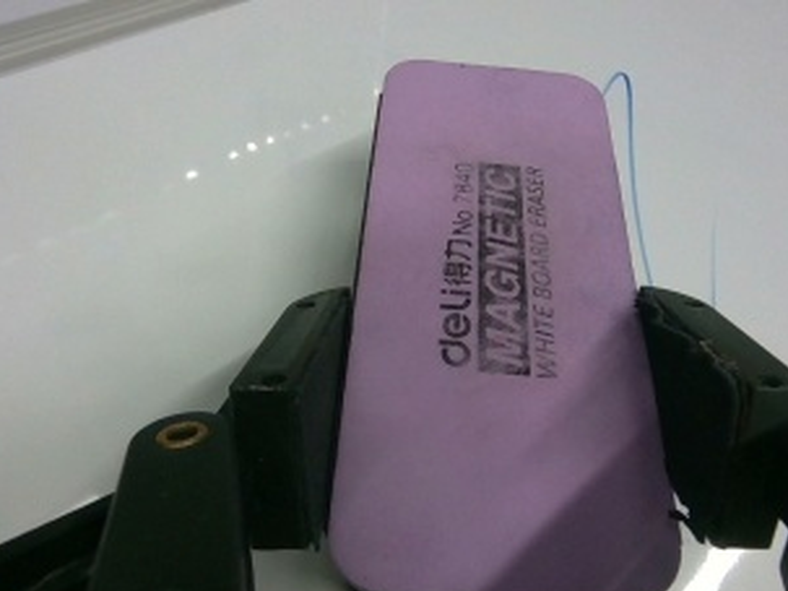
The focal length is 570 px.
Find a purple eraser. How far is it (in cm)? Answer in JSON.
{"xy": [503, 495], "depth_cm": 7.6}
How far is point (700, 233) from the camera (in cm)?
16.3
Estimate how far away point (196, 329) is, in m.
0.12
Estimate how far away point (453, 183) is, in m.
0.10
